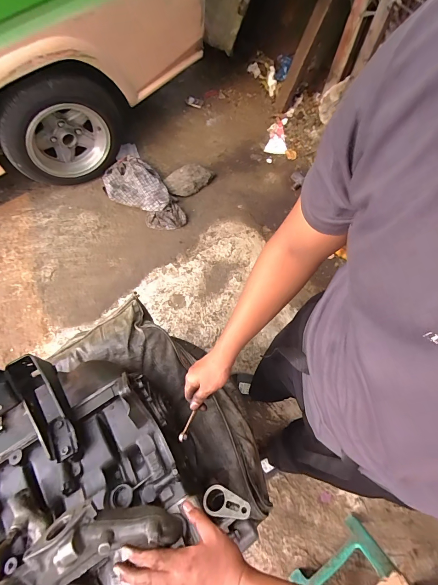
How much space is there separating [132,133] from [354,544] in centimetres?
196.6

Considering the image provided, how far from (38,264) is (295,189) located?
128.6 centimetres

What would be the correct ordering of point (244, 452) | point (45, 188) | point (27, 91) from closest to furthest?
point (244, 452), point (27, 91), point (45, 188)

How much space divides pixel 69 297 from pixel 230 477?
1.026m

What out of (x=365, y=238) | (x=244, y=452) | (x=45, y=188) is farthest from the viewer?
(x=45, y=188)

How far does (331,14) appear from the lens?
1365 millimetres

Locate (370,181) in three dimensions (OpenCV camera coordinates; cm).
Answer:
(11.3, -8.2, 22.1)

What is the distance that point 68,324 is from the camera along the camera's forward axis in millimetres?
1289

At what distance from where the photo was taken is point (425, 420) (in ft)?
0.695

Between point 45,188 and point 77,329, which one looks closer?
point 77,329

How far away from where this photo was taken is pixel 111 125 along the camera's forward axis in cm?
139.4

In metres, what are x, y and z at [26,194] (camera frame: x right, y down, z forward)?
(-0.950, -0.484, 1.465)

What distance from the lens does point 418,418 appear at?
0.711ft

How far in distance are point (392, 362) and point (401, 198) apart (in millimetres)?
127

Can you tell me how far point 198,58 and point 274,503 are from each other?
1.956 metres

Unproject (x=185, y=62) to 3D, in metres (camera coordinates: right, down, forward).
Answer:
(-0.156, -1.063, 1.374)

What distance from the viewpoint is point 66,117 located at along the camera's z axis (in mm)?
1239

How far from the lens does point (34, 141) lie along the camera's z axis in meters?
1.246

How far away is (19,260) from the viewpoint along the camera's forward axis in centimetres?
137.3

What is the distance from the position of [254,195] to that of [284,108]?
1.867ft

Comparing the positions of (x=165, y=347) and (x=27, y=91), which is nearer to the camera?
(x=165, y=347)

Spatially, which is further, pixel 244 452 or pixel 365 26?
pixel 365 26

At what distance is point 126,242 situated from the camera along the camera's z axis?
142.9 centimetres
